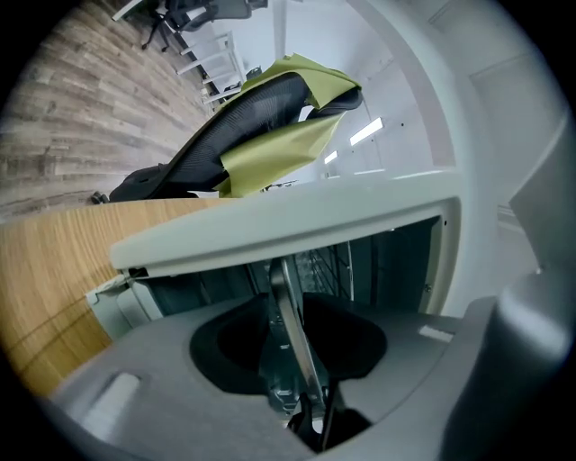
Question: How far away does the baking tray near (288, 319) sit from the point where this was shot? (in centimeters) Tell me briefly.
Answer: The baking tray near (288, 319) sits 8.4 cm from the camera.

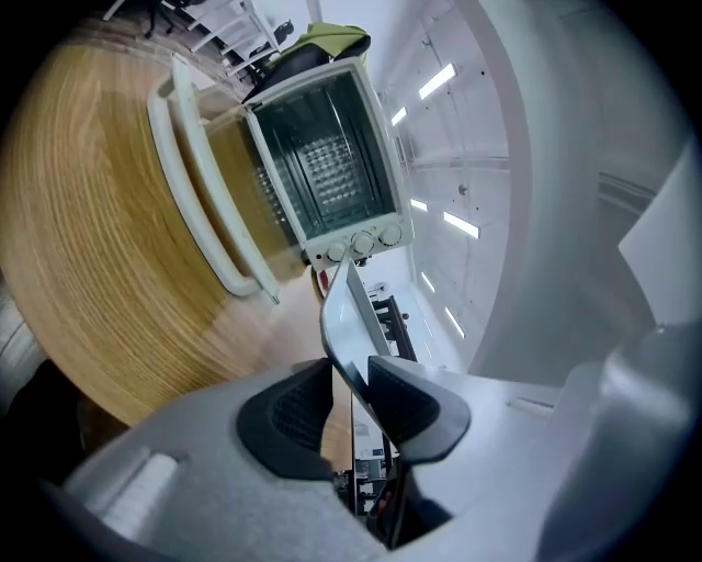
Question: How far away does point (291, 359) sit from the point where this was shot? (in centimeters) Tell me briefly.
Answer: Point (291, 359) sits 25.2 cm from the camera.

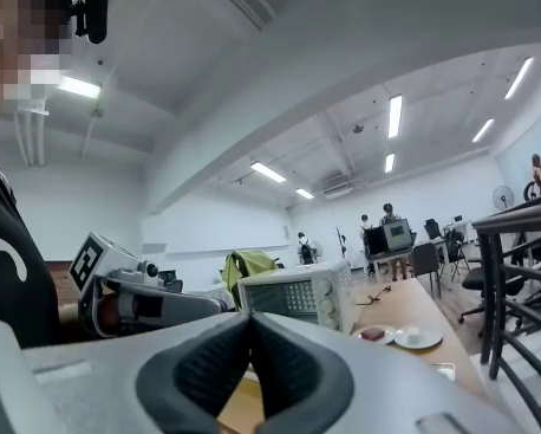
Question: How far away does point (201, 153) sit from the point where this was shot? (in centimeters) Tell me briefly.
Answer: Point (201, 153) sits 188.6 cm from the camera.

